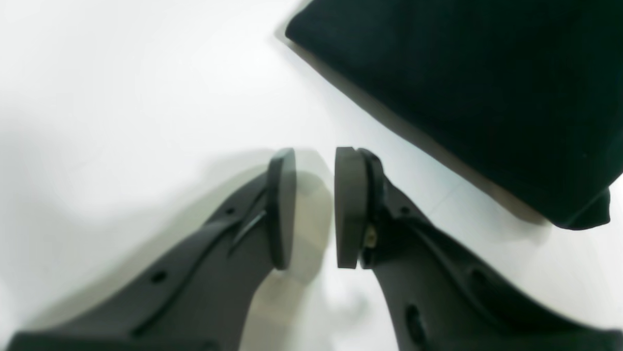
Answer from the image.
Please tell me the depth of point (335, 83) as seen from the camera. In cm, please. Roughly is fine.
17 cm.
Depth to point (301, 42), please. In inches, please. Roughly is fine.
6 in.
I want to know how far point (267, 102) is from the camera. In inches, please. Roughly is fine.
6 in.
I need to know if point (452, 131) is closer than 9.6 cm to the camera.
No.
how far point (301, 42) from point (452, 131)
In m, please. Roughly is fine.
0.10 m.
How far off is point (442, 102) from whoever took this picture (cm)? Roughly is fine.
16 cm.
